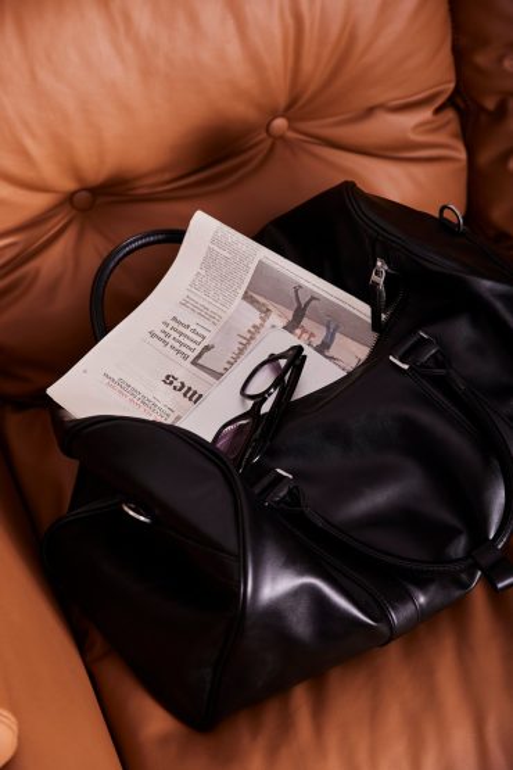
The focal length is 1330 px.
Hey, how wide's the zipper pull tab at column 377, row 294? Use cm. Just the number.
1.6
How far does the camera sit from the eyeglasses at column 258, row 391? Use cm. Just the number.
138.3
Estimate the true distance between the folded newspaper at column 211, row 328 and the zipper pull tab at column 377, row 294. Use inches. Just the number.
7.2
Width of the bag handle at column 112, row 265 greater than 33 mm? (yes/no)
No.
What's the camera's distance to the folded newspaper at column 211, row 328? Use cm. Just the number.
142.5
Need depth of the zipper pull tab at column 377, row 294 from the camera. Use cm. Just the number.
138.9
